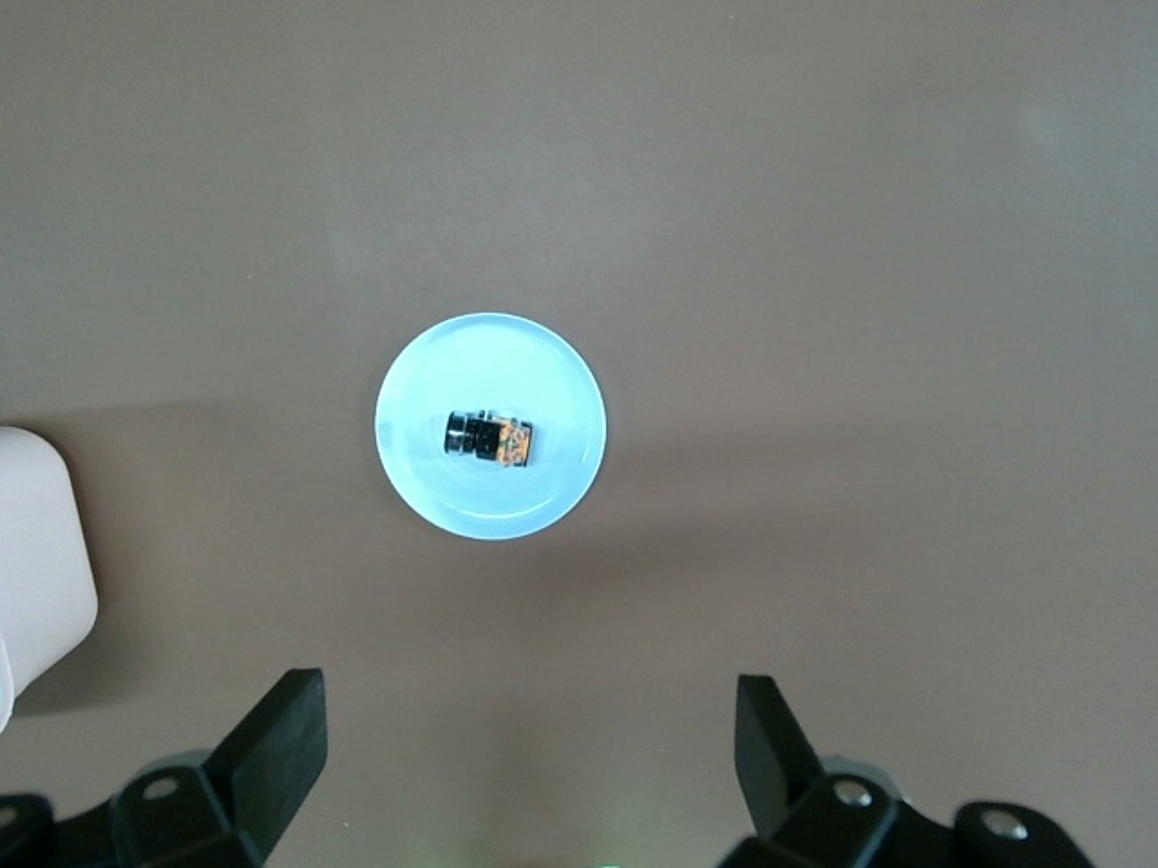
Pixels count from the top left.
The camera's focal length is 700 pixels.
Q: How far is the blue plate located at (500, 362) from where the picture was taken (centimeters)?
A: It's about 56.5 cm away.
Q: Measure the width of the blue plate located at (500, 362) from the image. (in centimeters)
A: 18.2 cm or so.
